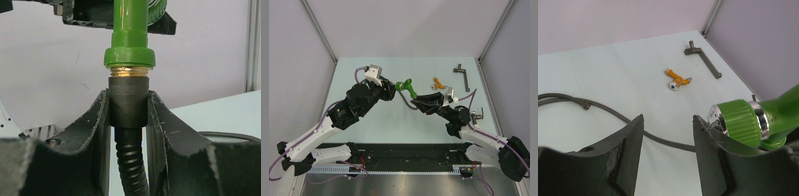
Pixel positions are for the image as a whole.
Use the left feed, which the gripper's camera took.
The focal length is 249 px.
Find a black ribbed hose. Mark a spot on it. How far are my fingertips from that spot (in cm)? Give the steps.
Where the fingertips would meet: pixel (129, 95), depth ≈ 14.9 cm
Black ribbed hose: pixel (132, 187), depth ≈ 13.1 cm
Forward = object depth − fingertip depth = 13.1 − 14.9 = -1.8 cm
Right of the fingertips ≈ 0.2 cm
Down from the fingertips ≈ 4.7 cm
Distance = √(forward² + right² + down²) = √((-1.8)² + 0.2² + 4.7²) = 5.0 cm
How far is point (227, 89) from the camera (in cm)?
94.0
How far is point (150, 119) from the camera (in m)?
0.117
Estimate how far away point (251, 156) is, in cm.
3.3
